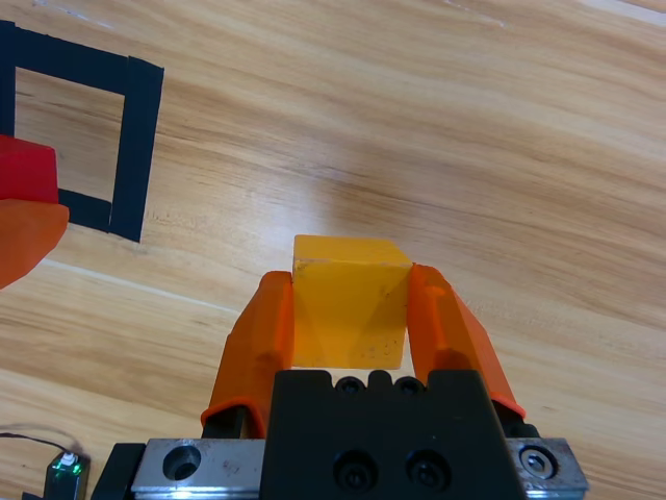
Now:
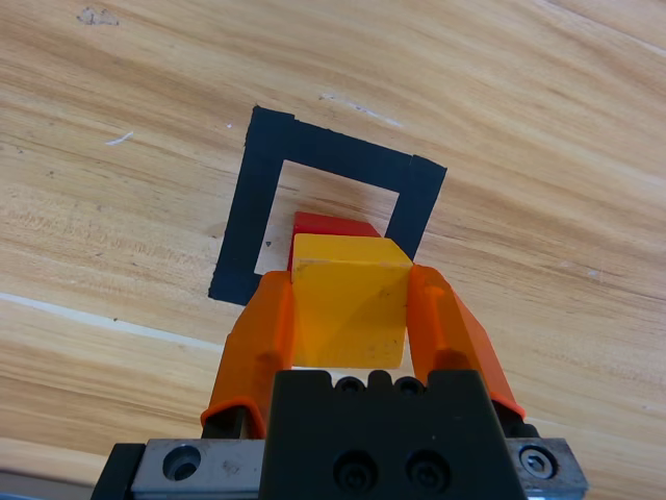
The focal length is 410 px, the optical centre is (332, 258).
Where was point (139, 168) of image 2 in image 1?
out of view
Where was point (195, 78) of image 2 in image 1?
out of view
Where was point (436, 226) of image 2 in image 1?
[165, 127]
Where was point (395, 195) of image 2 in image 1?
[121, 97]
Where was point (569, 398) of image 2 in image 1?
hidden
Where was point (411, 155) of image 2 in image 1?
[127, 57]
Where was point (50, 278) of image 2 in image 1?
out of view
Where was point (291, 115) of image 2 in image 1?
[12, 22]
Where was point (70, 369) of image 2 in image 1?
out of view
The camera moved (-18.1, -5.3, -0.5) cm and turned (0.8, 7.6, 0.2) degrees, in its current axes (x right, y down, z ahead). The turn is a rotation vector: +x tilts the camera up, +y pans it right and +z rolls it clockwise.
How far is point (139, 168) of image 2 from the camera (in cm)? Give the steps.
In image 1: out of view, so can't triangulate
Depth by eye ≈ 20.2 cm
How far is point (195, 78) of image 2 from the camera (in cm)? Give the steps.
In image 1: out of view, so can't triangulate
Depth by eye ≈ 19.2 cm
